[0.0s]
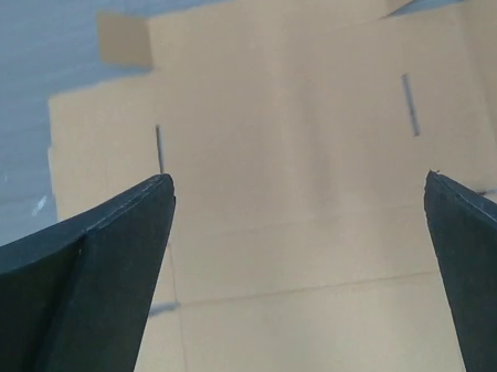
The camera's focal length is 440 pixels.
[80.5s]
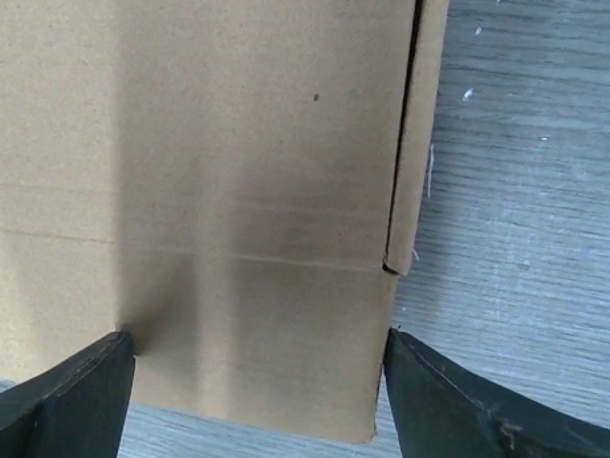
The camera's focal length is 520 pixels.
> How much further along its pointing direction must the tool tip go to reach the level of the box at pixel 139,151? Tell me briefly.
23 millimetres forward.
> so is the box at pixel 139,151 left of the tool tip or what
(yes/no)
yes
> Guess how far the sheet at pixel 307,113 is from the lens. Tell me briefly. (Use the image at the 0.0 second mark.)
About 423 millimetres.
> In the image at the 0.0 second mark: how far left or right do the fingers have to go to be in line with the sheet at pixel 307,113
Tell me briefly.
For the sheet at pixel 307,113: 8 millimetres right.
